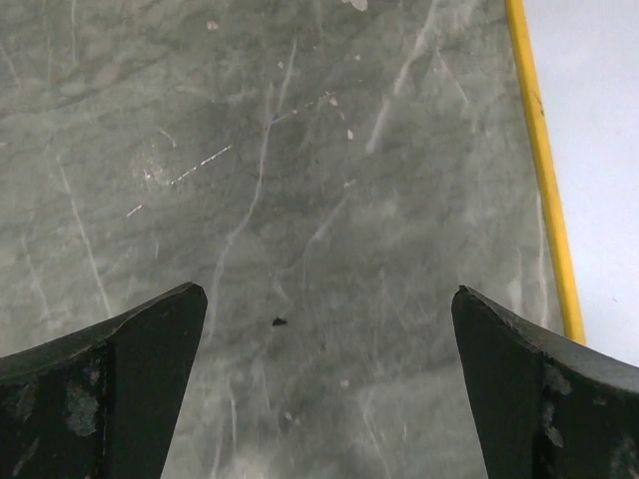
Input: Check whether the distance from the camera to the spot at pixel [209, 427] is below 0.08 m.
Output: no
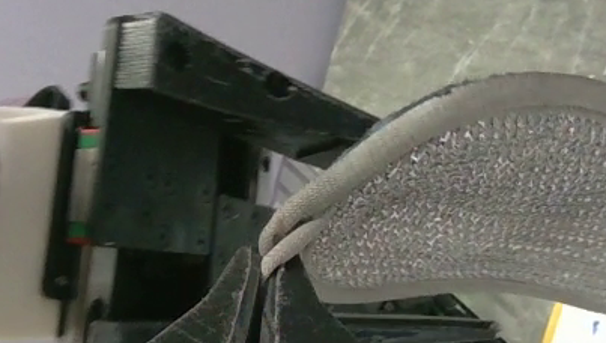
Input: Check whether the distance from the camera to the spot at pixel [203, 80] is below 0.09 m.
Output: no
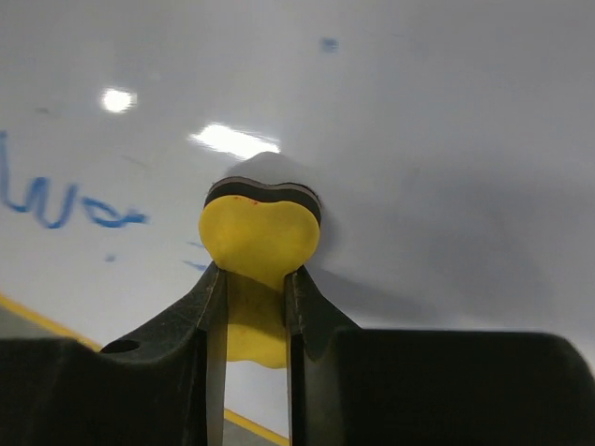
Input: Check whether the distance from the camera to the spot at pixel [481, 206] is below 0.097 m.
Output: no
